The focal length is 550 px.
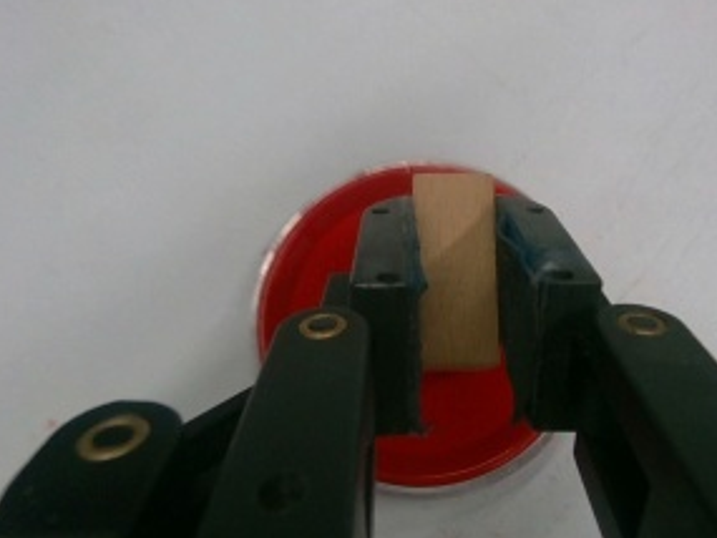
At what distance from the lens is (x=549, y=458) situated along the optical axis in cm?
12.8

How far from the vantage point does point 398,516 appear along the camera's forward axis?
0.129 m

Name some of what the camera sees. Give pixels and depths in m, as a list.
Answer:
- wooden stamp block [454, 270]: 0.103 m

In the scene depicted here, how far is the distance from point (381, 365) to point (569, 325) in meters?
0.029

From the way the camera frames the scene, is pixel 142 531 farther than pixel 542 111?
No

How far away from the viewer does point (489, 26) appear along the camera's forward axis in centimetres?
16.1

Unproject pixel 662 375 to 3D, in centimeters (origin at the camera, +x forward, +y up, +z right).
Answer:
(6.3, -1.3, 3.8)

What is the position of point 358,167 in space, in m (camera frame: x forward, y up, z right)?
(0.154, 0.028, 0.000)

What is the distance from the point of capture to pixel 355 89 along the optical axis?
0.528ft

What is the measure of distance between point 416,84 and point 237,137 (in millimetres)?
54

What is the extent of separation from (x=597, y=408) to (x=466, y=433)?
0.159 ft

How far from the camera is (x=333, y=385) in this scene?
0.066m

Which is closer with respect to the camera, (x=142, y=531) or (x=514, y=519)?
(x=142, y=531)

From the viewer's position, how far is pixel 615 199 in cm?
14.3

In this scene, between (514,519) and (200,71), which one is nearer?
(514,519)

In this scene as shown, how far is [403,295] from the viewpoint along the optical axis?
0.081 metres

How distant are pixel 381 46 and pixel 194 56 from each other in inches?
2.19

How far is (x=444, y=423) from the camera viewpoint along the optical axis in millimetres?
121
